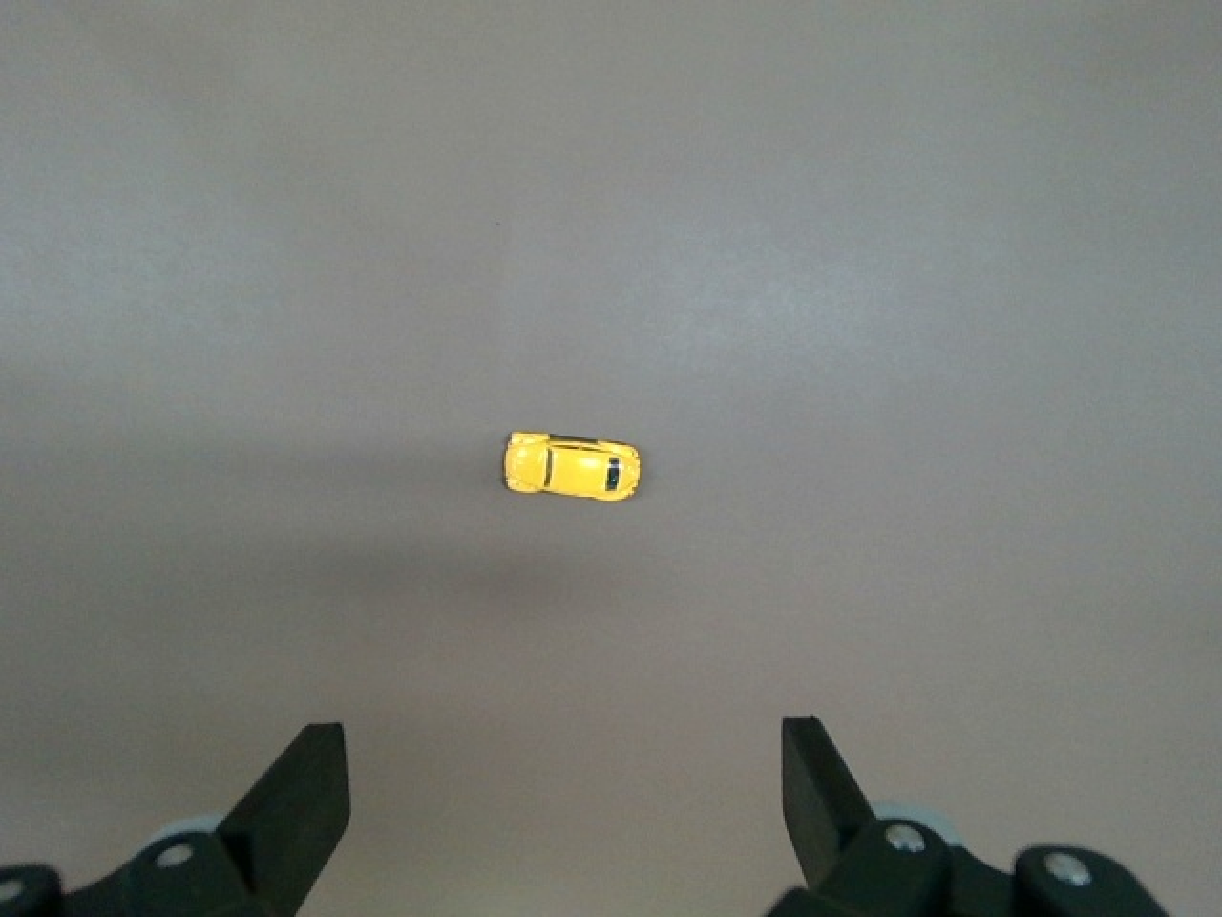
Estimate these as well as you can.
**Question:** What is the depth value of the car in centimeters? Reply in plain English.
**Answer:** I'd estimate 55.6 centimeters.

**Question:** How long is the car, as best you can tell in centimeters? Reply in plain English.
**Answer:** I make the car about 10.3 centimeters.

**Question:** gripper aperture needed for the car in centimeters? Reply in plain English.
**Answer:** It measures about 4.5 centimeters.

